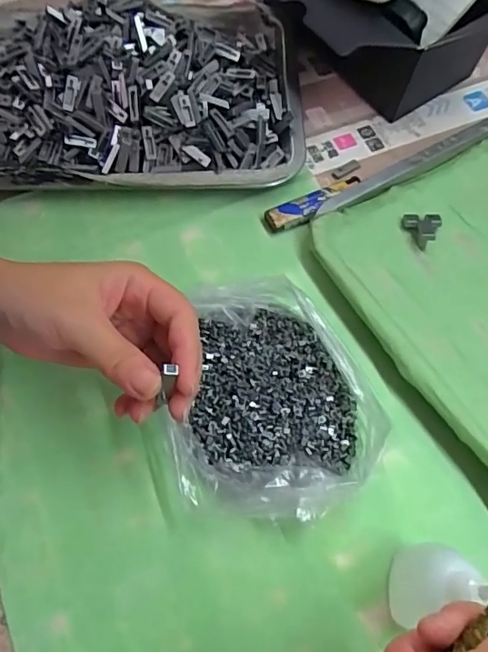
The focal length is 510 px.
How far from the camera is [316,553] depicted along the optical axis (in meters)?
0.288

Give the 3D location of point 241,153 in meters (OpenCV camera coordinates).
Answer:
(-0.003, -0.136, 0.413)

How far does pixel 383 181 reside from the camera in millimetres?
402

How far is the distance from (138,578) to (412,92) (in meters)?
0.412

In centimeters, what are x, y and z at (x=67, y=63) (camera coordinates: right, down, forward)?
(-13.5, -19.9, 39.3)

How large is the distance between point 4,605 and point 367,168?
15.50 inches

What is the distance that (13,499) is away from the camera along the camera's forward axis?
297 mm

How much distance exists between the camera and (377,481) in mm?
305

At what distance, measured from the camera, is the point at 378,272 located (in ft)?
1.208

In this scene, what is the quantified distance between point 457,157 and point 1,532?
0.423m

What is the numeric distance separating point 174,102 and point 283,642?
1.201 feet

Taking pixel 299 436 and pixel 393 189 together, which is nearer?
pixel 299 436

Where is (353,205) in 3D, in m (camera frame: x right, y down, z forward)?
(0.081, -0.090, 0.393)

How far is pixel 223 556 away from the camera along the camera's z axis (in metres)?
0.286

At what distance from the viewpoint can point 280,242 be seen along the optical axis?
15.53 inches

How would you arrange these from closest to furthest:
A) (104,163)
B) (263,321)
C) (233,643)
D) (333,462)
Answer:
(233,643), (333,462), (263,321), (104,163)

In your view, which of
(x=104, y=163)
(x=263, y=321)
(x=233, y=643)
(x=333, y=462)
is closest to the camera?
(x=233, y=643)

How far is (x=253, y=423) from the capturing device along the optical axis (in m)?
0.303

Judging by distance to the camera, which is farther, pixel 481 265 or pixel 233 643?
pixel 481 265

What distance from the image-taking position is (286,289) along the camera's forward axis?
1.110 feet

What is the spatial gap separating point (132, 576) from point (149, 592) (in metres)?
0.013

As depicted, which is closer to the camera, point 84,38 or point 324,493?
point 324,493

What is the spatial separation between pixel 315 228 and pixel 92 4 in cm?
26.0
